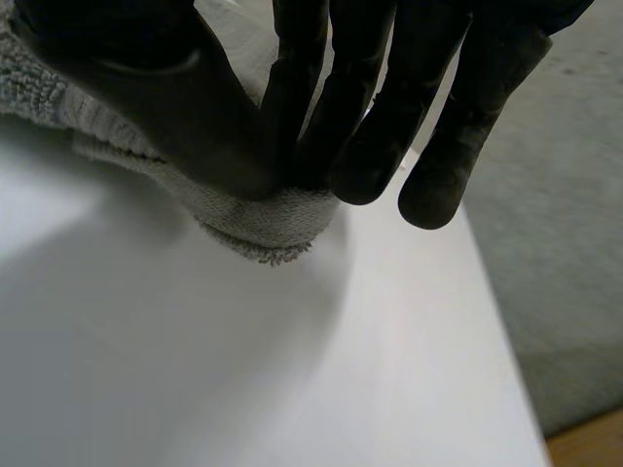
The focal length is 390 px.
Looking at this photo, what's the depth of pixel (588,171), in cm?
56cm
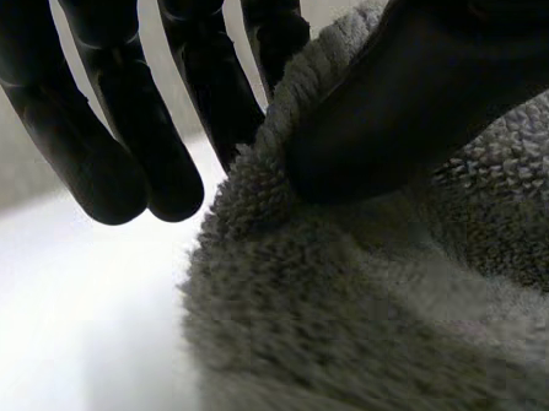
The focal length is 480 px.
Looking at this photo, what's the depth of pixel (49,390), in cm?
25cm
